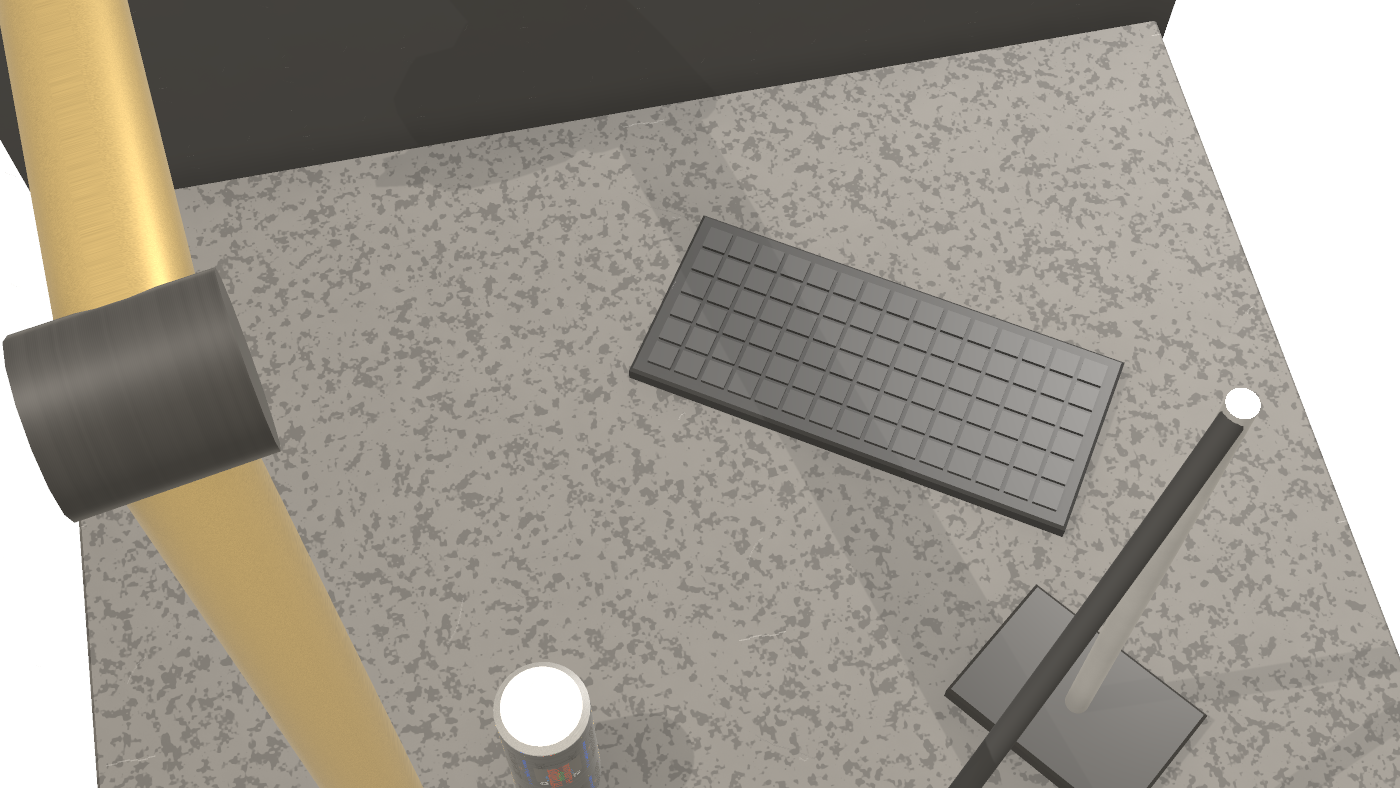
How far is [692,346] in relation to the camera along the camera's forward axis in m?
1.294

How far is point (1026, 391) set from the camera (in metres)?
1.278

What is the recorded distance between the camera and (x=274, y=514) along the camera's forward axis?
58.9 centimetres

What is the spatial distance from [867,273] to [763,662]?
0.281 meters

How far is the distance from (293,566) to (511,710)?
1.495 feet

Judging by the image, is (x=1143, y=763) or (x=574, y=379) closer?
(x=1143, y=763)

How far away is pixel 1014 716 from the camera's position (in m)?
0.896

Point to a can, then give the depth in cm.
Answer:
(547, 728), 105.7 cm

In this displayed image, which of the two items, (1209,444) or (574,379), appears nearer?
(1209,444)

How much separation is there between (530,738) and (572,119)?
509 millimetres

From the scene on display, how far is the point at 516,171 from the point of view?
54.15 inches

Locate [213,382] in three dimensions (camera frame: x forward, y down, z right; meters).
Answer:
(0.499, -0.003, -0.124)

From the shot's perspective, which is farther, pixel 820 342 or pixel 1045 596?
pixel 820 342

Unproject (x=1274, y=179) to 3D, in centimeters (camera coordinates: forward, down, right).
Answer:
(239.5, -26.3, 70.3)

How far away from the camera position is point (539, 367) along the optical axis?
51.43 inches

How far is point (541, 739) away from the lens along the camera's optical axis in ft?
3.460

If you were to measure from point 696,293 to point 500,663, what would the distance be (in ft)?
0.924

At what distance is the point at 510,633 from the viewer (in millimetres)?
1223
